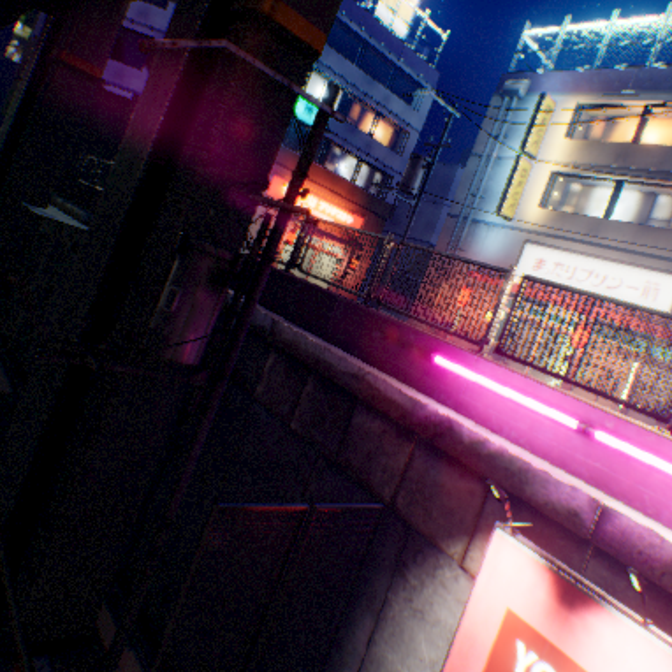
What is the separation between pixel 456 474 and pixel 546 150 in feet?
63.7

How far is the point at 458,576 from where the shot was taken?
6.60m

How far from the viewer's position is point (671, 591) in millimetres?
4897

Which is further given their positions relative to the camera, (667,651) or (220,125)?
(220,125)

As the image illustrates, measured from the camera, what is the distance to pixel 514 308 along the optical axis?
7.62 m

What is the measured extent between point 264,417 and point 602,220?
1602cm

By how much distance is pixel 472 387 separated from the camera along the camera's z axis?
729 centimetres

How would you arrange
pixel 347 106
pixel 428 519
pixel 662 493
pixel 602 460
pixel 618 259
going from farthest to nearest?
pixel 347 106 → pixel 618 259 → pixel 428 519 → pixel 602 460 → pixel 662 493

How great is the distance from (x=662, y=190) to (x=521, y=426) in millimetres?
17188

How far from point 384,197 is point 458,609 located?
30.9m

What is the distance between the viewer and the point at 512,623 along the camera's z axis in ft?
17.6

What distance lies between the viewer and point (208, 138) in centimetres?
875

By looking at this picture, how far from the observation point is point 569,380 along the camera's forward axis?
688 cm

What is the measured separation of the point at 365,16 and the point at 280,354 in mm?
27252

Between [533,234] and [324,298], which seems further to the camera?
[533,234]

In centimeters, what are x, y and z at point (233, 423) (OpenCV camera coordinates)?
(-182, 149, 1046)

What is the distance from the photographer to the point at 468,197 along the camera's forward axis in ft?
79.8

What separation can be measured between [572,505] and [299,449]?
4.44 meters

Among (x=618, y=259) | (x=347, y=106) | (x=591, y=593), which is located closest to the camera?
(x=591, y=593)

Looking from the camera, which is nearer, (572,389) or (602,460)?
(602,460)

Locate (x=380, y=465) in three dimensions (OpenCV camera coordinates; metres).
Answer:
(0.61, 1.66, 7.70)

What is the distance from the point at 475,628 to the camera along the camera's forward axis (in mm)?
5624

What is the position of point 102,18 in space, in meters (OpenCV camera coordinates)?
(-8.08, -11.09, 18.81)
